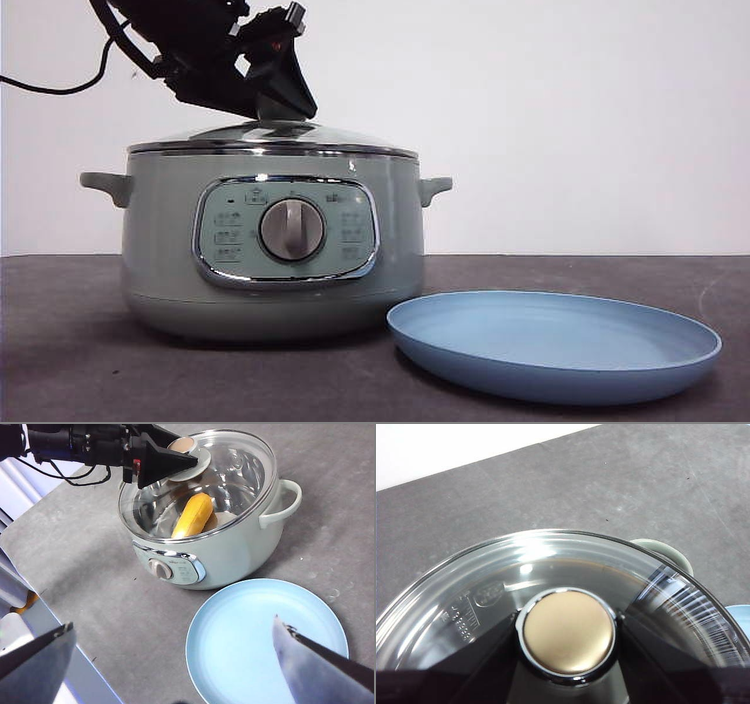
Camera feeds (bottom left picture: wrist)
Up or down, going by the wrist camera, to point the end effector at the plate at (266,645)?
down

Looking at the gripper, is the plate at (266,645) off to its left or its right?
right

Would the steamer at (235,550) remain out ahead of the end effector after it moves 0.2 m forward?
Yes.

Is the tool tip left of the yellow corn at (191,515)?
Yes.

